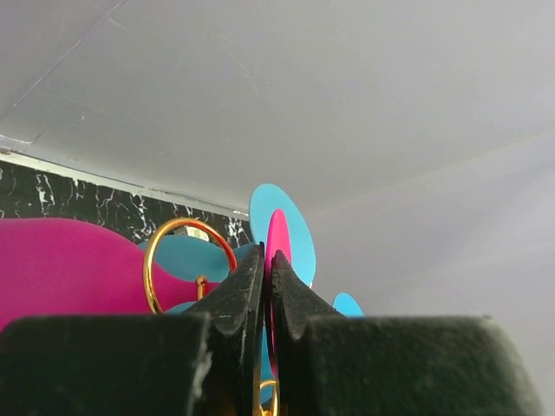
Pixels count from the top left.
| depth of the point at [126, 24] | 328 millimeters |
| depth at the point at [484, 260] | 771 millimeters |
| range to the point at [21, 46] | 321 millimeters |
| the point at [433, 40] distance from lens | 448 millimeters |
